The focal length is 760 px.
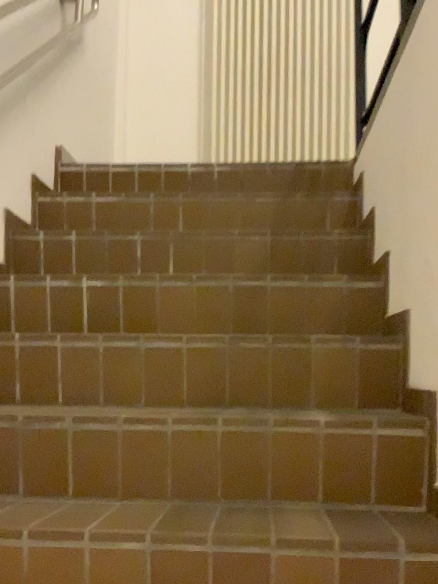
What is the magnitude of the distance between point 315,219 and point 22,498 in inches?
54.6

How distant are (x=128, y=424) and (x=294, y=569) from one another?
19.2 inches

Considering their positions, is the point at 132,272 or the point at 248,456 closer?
the point at 248,456

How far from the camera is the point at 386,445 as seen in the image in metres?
1.50

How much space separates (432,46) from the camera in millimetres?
1721

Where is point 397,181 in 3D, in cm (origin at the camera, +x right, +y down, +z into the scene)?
(49, -30, 211)

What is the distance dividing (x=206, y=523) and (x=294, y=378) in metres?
0.61

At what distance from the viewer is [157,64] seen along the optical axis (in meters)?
4.32

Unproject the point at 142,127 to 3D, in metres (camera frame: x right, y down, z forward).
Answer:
(-0.42, -0.90, 4.23)

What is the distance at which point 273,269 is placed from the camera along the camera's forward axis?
215cm

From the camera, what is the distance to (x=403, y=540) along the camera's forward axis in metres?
1.23

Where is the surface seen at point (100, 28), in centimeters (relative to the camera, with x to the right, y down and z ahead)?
(-57, -126, 370)

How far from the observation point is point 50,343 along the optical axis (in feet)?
6.12

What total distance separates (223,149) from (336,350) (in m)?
2.50

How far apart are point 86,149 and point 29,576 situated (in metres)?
2.38

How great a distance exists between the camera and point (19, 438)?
156 centimetres

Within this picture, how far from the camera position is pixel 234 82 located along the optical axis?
422cm

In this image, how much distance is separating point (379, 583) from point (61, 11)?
2493 mm

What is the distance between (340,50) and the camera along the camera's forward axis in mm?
4057
